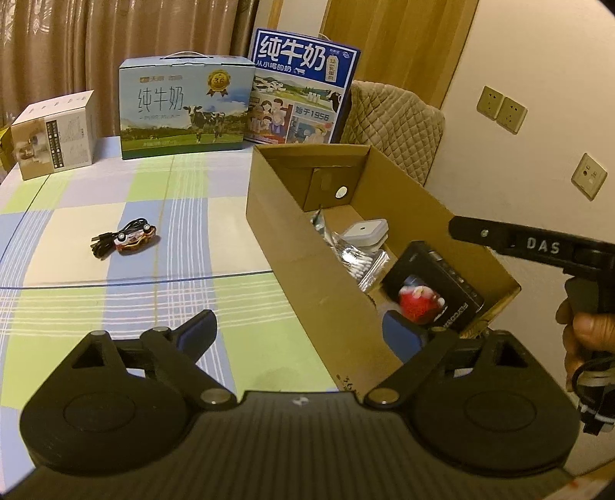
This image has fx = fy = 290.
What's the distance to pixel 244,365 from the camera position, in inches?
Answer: 10.9
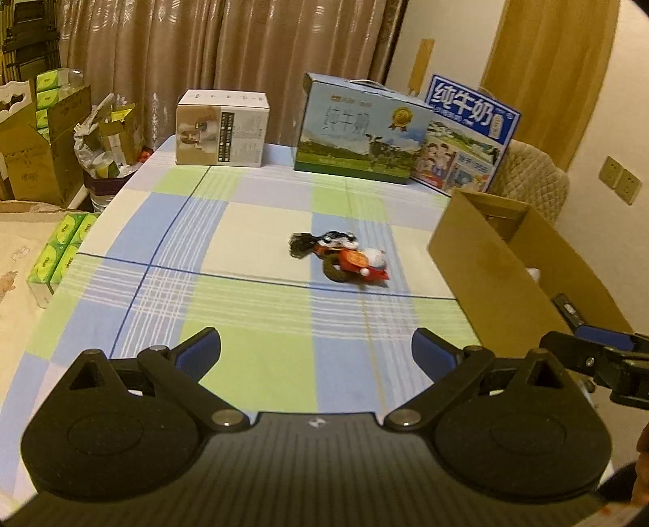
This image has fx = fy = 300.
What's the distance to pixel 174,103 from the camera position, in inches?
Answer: 50.4
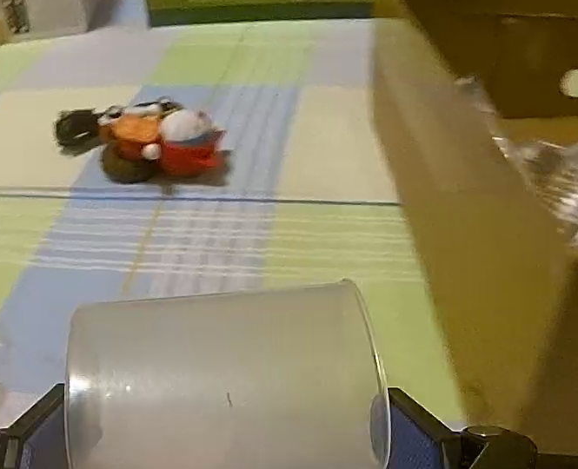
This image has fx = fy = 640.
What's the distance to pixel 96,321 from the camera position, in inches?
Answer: 5.3
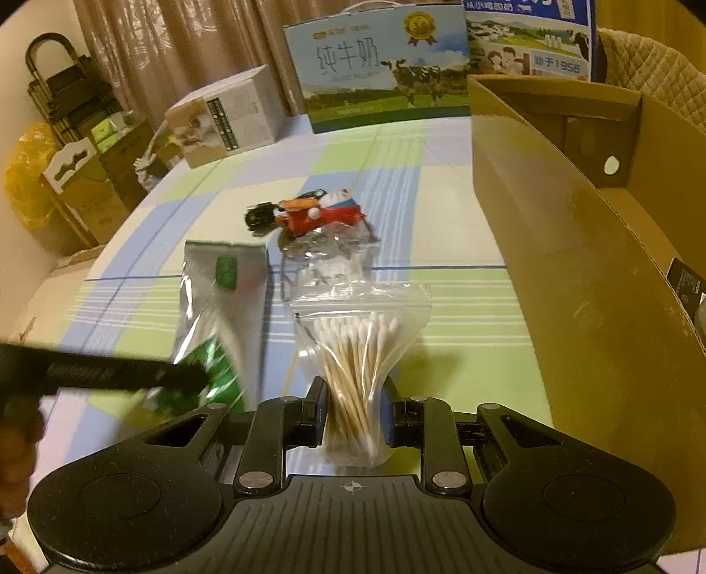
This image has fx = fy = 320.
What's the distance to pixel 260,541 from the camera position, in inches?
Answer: 1.6
